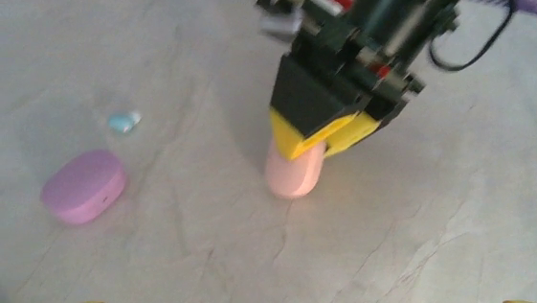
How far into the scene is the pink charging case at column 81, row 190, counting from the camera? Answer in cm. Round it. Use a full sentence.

Measured from the camera, the pink charging case at column 81, row 190 is 27 cm away.

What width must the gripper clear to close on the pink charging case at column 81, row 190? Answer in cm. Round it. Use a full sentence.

To grasp the pink charging case at column 81, row 190, the gripper must open about 6 cm.

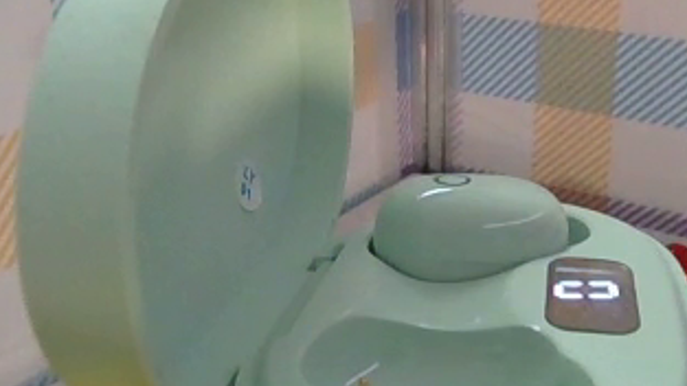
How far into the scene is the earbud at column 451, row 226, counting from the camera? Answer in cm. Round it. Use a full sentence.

Measured from the camera, the earbud at column 451, row 226 is 9 cm away.

